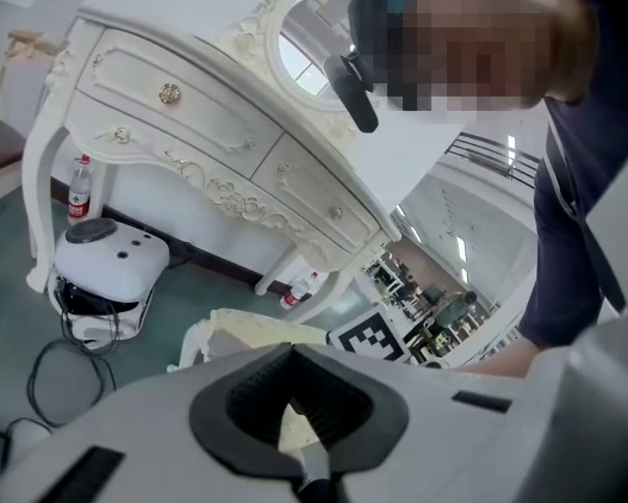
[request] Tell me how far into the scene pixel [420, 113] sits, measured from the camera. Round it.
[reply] 73 centimetres
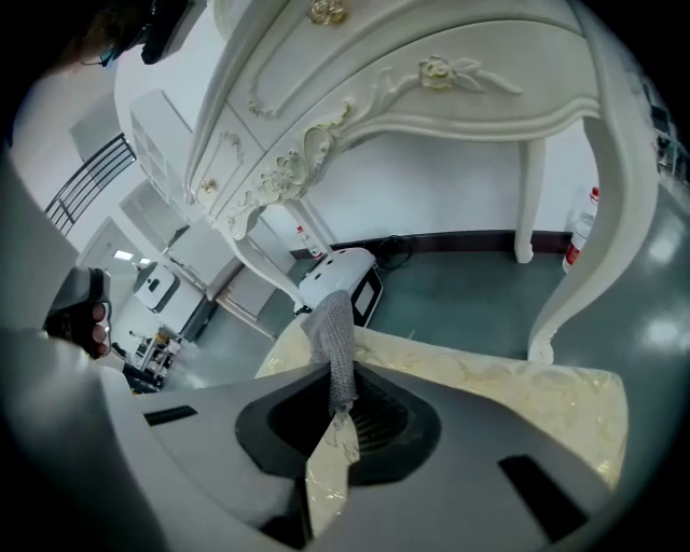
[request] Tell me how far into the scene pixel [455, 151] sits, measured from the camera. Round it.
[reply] 37 centimetres
